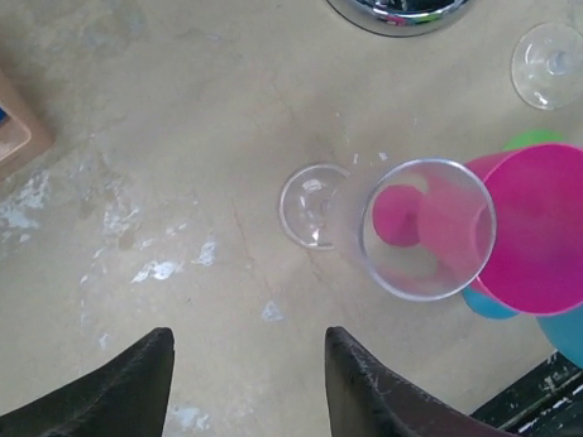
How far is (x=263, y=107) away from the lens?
381mm

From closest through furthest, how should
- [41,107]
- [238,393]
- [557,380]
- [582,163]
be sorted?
[582,163] < [41,107] < [238,393] < [557,380]

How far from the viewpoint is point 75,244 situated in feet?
1.21

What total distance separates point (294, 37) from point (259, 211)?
0.13 meters

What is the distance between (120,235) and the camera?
372 millimetres

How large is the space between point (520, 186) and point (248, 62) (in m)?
0.21

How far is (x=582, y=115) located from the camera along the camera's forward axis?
1.368 ft

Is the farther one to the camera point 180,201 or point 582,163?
point 180,201

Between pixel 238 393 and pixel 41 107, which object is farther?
pixel 238 393

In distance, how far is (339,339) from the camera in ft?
0.44

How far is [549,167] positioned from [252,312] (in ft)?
0.76

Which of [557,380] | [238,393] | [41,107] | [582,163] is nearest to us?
[582,163]

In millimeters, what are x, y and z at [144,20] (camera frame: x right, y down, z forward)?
(-107, -144, 365)

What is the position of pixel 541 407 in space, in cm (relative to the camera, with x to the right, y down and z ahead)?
(22.4, 16.9, 43.2)

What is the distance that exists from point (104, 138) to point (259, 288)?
6.45 inches

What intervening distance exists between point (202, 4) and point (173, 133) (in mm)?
96

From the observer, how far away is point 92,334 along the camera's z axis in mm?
373

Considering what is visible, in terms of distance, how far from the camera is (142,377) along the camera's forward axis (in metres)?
0.11

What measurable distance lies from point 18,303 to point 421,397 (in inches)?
14.19

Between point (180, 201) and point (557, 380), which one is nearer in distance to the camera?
point (180, 201)

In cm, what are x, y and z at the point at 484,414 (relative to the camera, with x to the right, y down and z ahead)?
(17.1, 17.4, 42.5)

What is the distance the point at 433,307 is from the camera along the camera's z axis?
41.1cm

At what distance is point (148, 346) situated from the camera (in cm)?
12.3
